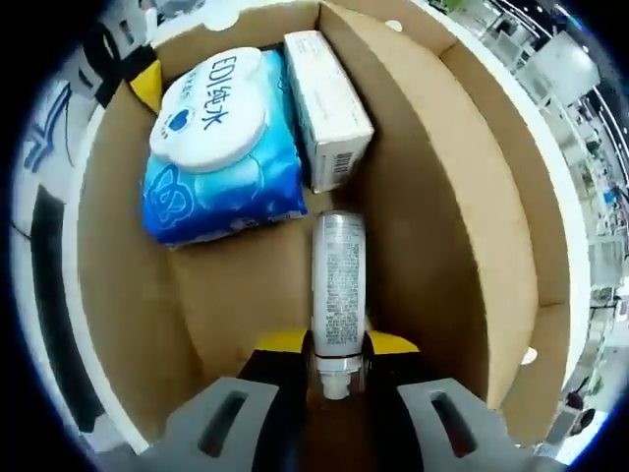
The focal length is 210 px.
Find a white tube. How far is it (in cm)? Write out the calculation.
Location: (339, 230)
Opposite edges: (314, 304), (364, 305)
Span in pixels = sqrt((364 - 314)^2 + (305 - 304)^2) = 50 px
Physical span ≈ 2.5 cm
Depth = focal length * physical span / span in pixels = 210 * 2.5 / 50 = 10.5 cm
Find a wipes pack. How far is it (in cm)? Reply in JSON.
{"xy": [223, 176], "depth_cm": 8.3}
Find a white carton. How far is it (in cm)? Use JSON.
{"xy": [337, 130], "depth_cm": 8.1}
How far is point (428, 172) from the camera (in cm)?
6.4
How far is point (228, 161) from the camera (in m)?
0.08
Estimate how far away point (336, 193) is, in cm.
14.1
